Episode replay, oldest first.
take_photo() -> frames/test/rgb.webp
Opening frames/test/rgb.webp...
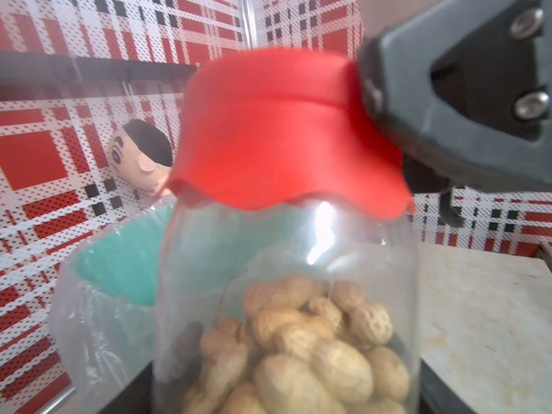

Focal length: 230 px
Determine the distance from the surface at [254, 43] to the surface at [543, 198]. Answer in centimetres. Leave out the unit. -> 82.6
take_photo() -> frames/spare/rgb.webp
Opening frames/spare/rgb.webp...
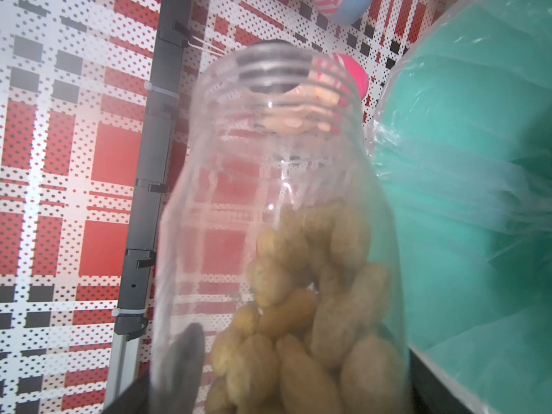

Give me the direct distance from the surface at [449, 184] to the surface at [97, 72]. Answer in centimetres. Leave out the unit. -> 41.0
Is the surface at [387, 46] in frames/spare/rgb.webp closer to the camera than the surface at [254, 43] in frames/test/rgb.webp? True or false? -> True
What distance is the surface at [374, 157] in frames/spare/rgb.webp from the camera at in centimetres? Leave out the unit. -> 19.8
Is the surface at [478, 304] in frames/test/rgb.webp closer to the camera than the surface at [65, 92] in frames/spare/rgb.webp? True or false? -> False
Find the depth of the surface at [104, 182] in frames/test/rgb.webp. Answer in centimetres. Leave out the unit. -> 45.3
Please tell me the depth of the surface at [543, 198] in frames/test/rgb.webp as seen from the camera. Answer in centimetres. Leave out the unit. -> 49.2
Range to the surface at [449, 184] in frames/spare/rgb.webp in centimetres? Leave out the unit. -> 21.8
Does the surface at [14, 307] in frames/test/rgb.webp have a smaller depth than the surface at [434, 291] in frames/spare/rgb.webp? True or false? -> False
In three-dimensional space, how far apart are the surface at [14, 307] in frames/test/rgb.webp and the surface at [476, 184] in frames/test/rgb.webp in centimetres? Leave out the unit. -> 57.4
